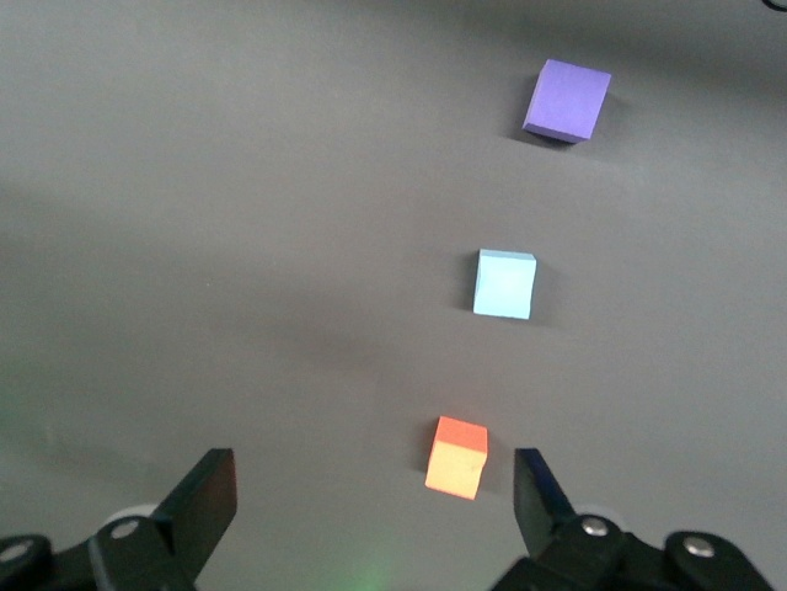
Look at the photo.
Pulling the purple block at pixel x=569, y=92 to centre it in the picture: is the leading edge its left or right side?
left
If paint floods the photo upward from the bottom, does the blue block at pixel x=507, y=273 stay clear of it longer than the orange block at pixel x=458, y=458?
yes
